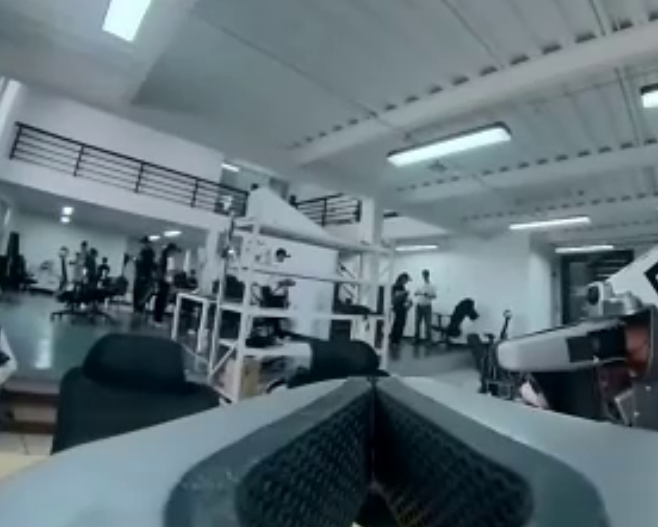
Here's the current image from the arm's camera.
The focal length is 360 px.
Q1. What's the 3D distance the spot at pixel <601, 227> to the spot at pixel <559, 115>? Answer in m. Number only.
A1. 2.327

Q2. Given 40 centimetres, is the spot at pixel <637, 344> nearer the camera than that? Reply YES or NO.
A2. YES

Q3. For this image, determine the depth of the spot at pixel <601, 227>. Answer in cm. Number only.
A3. 403.7

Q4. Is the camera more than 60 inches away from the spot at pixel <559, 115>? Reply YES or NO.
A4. YES

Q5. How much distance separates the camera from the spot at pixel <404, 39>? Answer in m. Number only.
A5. 2.045

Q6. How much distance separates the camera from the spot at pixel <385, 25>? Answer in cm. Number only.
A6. 194.4

